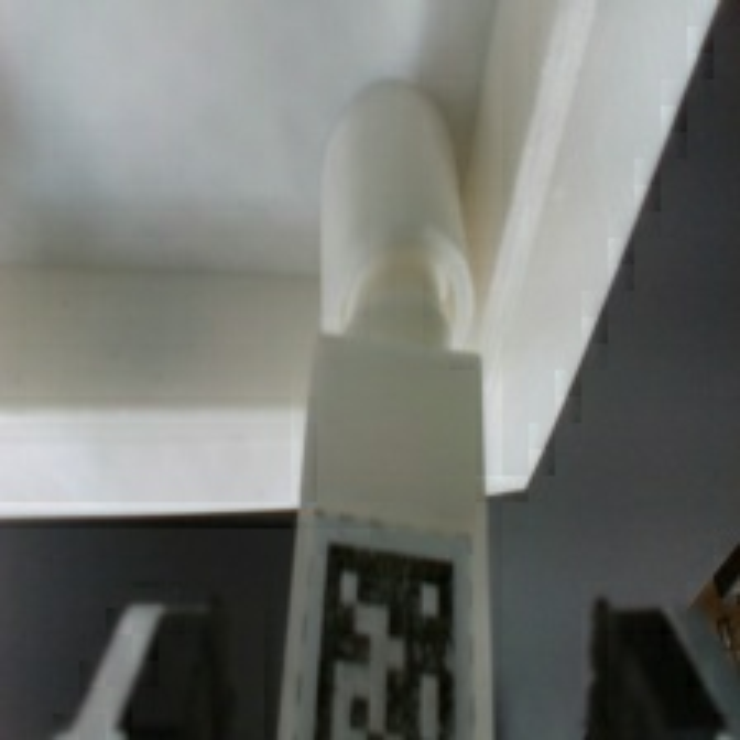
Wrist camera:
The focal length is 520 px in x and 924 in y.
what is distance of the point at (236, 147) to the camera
12.2 cm

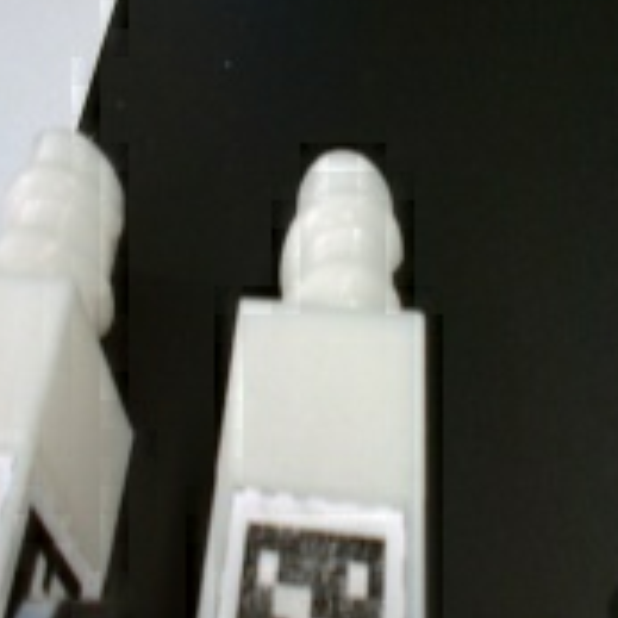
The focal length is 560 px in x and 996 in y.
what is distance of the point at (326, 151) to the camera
14.6 cm

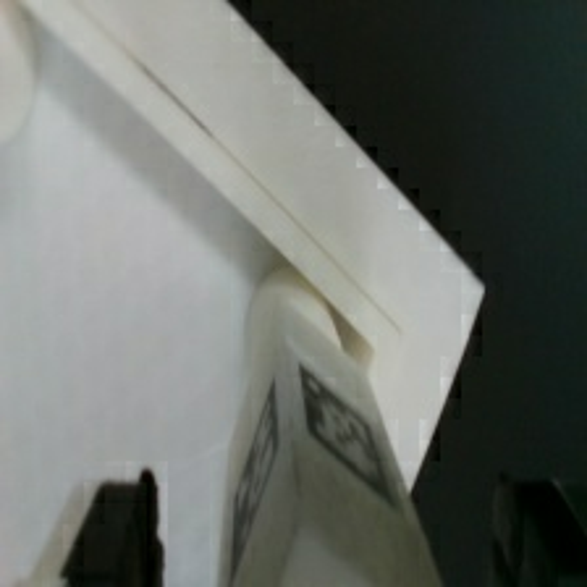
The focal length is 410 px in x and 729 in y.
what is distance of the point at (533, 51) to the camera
15.2 cm

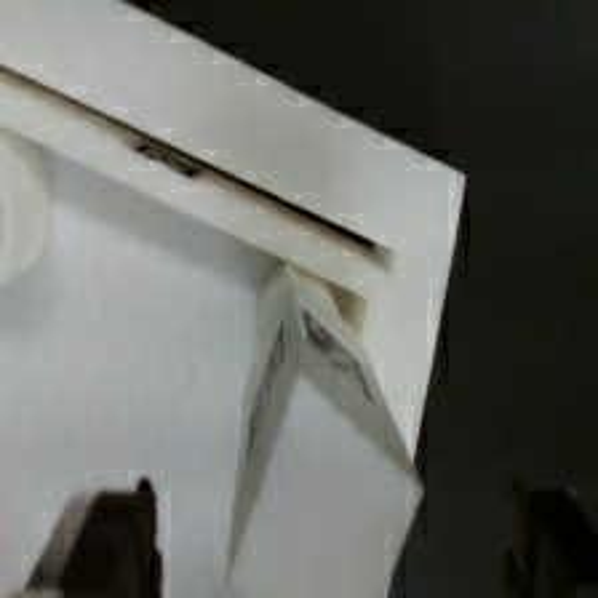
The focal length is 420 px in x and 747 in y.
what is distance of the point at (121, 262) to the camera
16.3 cm

